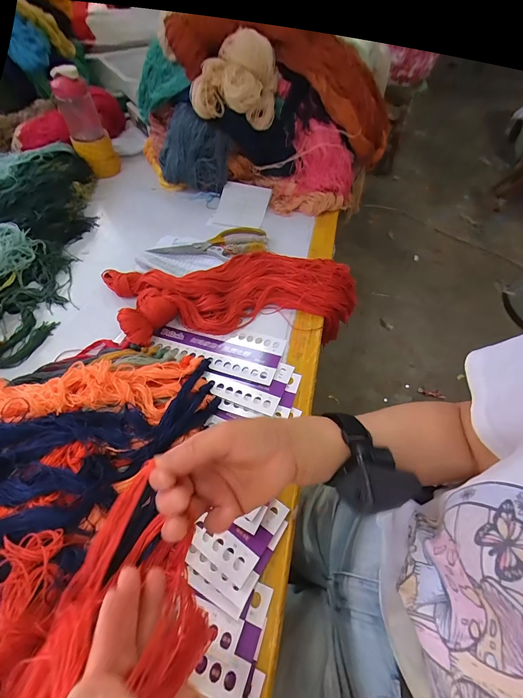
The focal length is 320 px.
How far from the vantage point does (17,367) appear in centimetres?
46.0

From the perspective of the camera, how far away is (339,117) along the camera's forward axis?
70.4 centimetres

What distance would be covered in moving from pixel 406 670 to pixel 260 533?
15.2 centimetres

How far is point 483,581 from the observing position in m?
0.18

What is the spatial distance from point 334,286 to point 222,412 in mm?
273

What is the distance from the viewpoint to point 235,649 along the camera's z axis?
0.918 feet

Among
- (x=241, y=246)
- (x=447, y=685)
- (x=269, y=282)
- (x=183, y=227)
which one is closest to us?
(x=447, y=685)

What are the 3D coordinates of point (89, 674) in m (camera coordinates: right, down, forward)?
(-0.089, 0.168, 0.166)

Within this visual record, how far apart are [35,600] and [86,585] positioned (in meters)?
0.08

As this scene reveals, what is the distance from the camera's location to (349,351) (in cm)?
128.1

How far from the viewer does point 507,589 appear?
0.17m

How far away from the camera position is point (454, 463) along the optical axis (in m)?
0.30

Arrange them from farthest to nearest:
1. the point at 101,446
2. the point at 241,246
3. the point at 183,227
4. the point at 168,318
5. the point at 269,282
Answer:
the point at 183,227 > the point at 241,246 > the point at 269,282 > the point at 168,318 > the point at 101,446

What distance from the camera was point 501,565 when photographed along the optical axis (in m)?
0.17

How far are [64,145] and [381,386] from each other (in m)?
1.18

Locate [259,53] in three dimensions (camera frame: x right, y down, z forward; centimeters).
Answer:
(-0.4, -54.5, 59.4)

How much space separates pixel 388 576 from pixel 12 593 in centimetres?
32.1

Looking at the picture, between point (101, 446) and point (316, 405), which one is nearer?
point (101, 446)

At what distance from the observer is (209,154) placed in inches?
26.03

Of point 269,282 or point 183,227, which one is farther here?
point 183,227

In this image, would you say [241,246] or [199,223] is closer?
[241,246]

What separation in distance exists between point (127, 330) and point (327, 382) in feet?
2.83

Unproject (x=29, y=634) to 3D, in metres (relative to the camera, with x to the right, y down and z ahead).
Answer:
(-0.178, 0.219, 0.247)
